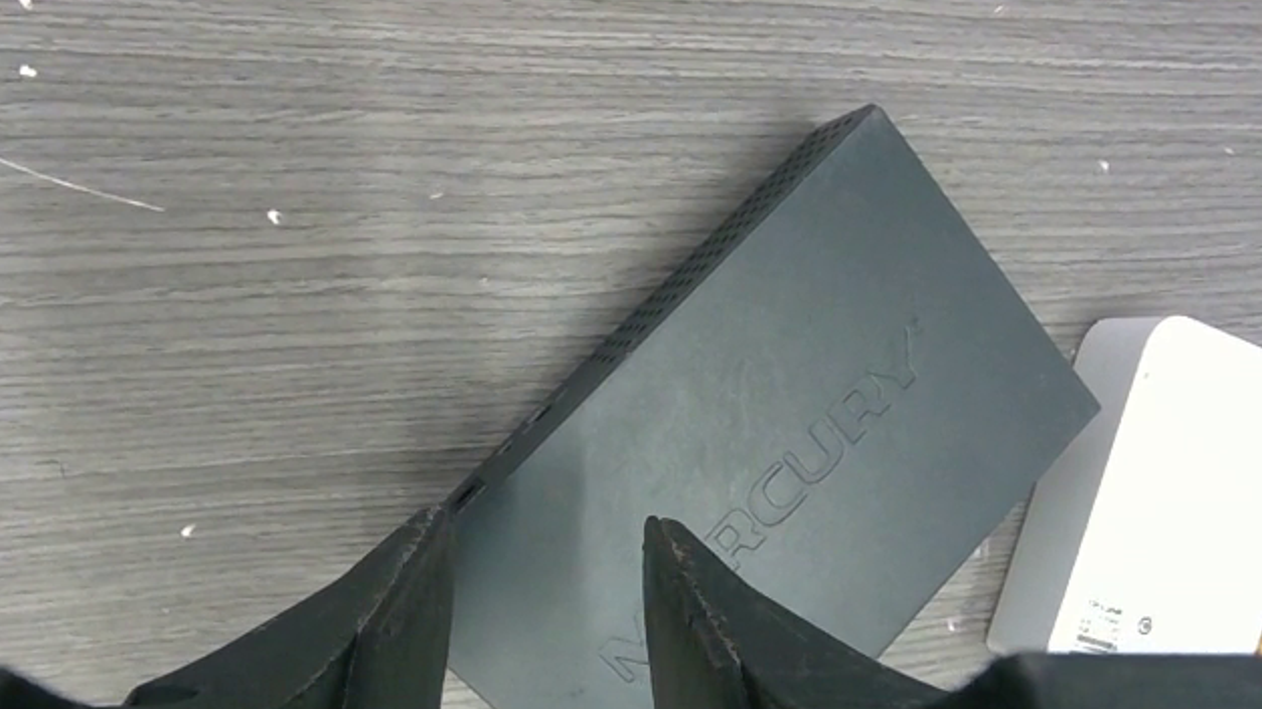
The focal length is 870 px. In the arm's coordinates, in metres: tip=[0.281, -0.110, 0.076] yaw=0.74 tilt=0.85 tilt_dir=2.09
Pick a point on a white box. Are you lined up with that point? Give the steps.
White box: pixel (1166, 502)
Where the gripper would land if it went straight down: (503, 502)
Error right in the image ≈ 0.178 m
Error up in the image ≈ -0.005 m
Image right, in the arm's axes = (cos(yaw), sin(yaw)) = (cos(0.74), sin(0.74)) = (0.738, 0.674)
Image up, in the arm's axes = (-sin(yaw), cos(yaw)) = (-0.674, 0.738)
Move = error right × image right + error up × image up = 0.178 × (0.738, 0.674) + (-0.005) × (-0.674, 0.738) = (0.135, 0.116) m
Target = tip + move = (0.281, -0.110) + (0.135, 0.116) = (0.416, 0.006) m
Length of the move = √(0.135² + 0.116²) = 0.178 m
Lined up (within 0.02 m)? 0.178 ≥ 0.02, so no
